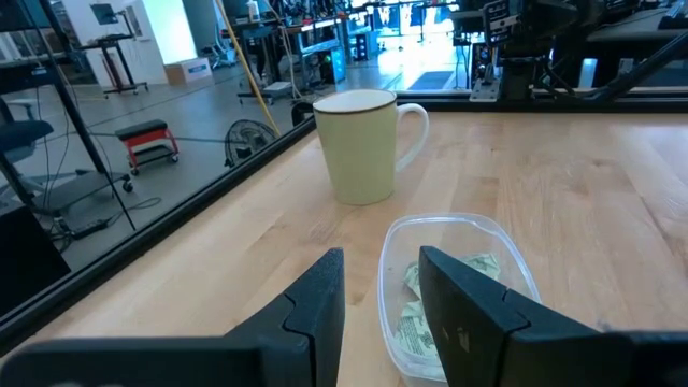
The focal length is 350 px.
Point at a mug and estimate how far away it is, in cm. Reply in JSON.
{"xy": [359, 114], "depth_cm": 35.5}
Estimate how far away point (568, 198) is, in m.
0.378
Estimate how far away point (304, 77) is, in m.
4.609
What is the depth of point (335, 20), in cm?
496.5
